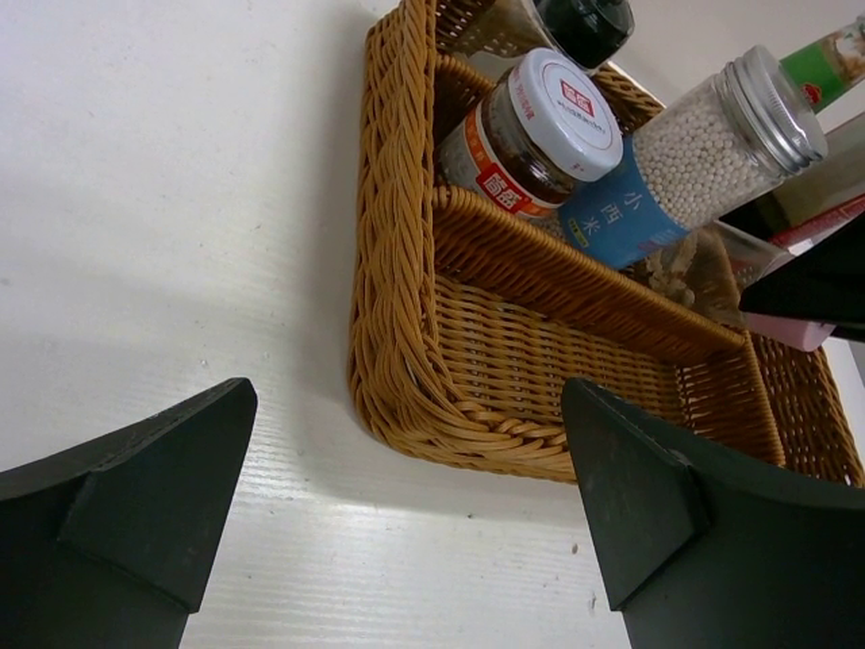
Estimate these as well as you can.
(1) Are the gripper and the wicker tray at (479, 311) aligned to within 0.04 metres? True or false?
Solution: false
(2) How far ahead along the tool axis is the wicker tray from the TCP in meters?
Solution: The fingertips would draw even with the wicker tray after a forward move of 0.106 metres.
